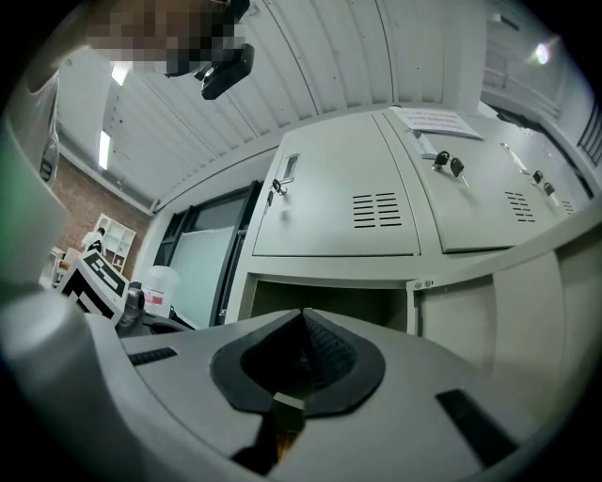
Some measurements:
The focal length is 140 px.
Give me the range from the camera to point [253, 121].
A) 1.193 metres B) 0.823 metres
A)
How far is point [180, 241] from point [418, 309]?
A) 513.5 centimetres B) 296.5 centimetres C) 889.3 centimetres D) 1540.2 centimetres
B)
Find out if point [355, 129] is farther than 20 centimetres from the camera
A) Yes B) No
A)
